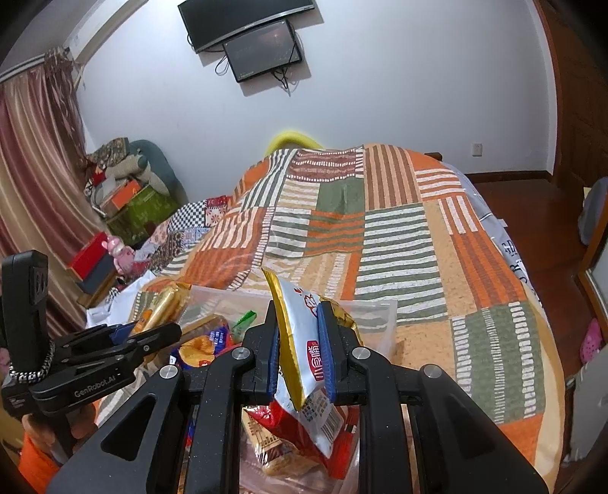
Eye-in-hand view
The depth of the surface at (371,233) is 421 millimeters.
The distance from the camera to the silver-and-gold snack bag located at (300,342) is 92 millimeters.
Of the two, the surface at (258,377) and the patchwork bedspread located at (398,236), the one nearest the camera is the surface at (258,377).
The surface at (479,127) and the patchwork bedspread located at (398,236) sit about 1445 millimeters from each other.
The estimated depth of the red packet located at (281,421) from the camera is 110 millimeters.
The surface at (479,127) has a depth from the camera of 1026 millimeters.
The surface at (448,292) has a depth from the camera of 234 millimeters.
As the crow flies, the red packet located at (281,421) to the surface at (371,233) is 368 millimeters.
